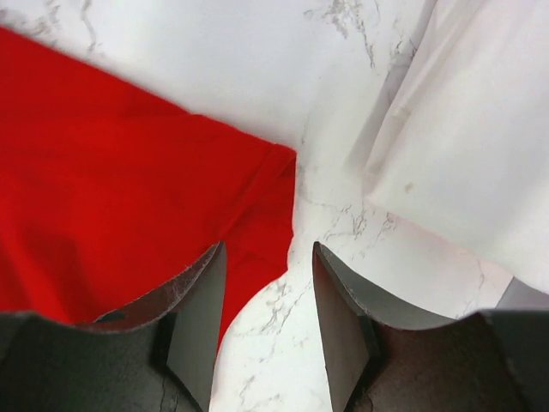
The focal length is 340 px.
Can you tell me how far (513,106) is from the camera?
198 millimetres

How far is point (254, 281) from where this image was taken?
9.83 inches

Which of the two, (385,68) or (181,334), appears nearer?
(181,334)

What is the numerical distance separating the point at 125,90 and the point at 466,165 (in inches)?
8.39

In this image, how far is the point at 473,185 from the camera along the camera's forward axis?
0.21 m

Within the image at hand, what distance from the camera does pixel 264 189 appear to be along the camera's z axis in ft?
0.77

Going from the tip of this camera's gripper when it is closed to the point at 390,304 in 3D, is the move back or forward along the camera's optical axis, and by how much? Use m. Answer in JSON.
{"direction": "back", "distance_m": 0.067}

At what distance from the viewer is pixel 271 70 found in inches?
8.70

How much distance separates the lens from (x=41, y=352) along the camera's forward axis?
0.119 ft

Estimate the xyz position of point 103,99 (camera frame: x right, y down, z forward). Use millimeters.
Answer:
(-102, -65, 200)

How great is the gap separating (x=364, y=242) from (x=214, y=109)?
0.15m

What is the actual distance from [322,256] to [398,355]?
0.08 meters

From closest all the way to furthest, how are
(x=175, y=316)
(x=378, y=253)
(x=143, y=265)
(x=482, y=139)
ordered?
(x=175, y=316) < (x=482, y=139) < (x=143, y=265) < (x=378, y=253)

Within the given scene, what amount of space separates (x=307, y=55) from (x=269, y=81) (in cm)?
3.1

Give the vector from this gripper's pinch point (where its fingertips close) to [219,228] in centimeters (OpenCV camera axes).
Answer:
(-3.6, -0.5, 8.6)

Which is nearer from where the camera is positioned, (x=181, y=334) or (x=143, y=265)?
(x=181, y=334)

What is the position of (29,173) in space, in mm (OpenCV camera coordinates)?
(-146, -20, 199)

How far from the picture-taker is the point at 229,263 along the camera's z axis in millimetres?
241

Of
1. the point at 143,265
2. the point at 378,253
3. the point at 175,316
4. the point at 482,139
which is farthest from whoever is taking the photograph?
the point at 378,253

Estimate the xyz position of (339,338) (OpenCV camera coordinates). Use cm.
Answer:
(1.8, 3.6, 9.1)

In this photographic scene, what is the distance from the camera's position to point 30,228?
0.673ft

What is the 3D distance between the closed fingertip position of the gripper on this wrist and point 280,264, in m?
0.10

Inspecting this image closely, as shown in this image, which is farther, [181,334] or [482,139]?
[482,139]

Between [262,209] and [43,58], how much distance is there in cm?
15.8

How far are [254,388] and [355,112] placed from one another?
237 mm

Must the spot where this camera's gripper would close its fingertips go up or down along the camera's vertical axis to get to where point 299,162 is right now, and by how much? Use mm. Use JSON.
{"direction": "up", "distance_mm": 52}

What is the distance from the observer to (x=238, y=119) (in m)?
0.22
